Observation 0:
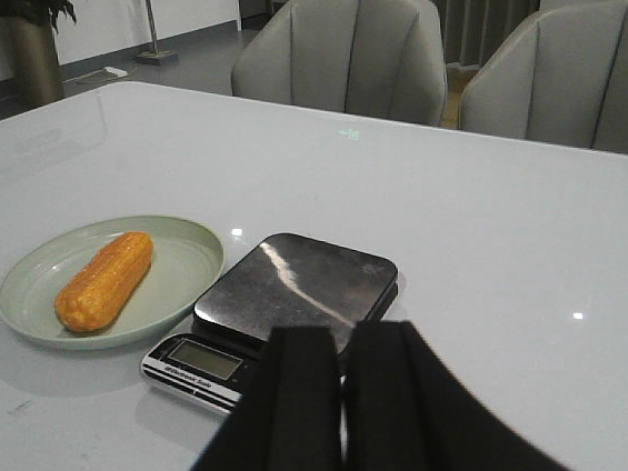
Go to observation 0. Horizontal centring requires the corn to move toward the right.
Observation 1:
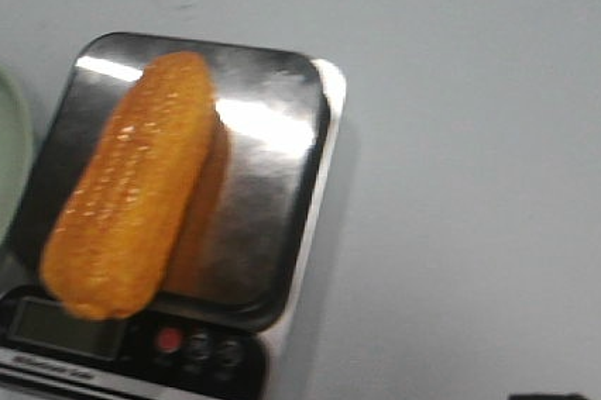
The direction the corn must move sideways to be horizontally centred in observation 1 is right.
